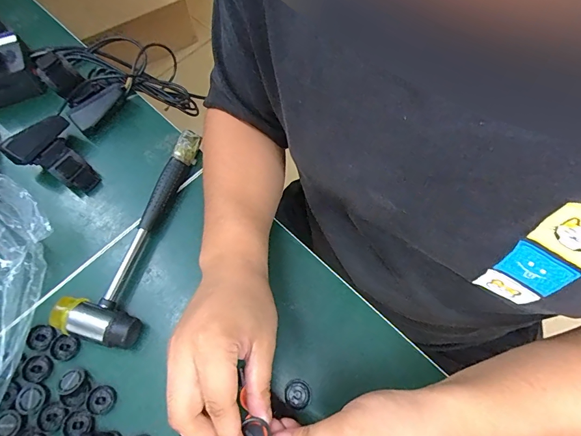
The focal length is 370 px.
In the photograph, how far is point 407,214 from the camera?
0.278m

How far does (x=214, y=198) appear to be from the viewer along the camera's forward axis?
1.163 feet

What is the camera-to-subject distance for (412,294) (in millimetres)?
359

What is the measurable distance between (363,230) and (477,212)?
0.128 metres

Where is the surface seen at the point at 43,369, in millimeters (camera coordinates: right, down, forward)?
(-243, 149, 363)

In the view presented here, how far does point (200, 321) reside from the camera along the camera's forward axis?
24.9cm

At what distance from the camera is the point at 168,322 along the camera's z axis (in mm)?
378

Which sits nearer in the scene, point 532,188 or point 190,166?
point 532,188

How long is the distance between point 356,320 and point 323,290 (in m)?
0.046

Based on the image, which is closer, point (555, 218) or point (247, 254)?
point (555, 218)

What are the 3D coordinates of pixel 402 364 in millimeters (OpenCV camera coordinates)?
(111, 145, 365)

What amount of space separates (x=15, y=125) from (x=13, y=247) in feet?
0.636

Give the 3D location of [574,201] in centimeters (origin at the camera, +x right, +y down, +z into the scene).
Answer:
(14.8, -0.9, 19.0)

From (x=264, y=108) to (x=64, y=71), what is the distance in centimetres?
24.7

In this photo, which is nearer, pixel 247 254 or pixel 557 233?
pixel 557 233

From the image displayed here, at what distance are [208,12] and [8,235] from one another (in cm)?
130.7

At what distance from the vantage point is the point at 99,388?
0.351 meters

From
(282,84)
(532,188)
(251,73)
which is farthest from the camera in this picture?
(251,73)

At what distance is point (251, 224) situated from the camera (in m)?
0.328

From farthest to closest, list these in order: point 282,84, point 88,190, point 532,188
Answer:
1. point 88,190
2. point 282,84
3. point 532,188

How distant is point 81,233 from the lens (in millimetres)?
415

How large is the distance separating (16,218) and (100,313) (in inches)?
5.34

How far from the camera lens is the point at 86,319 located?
0.344 meters
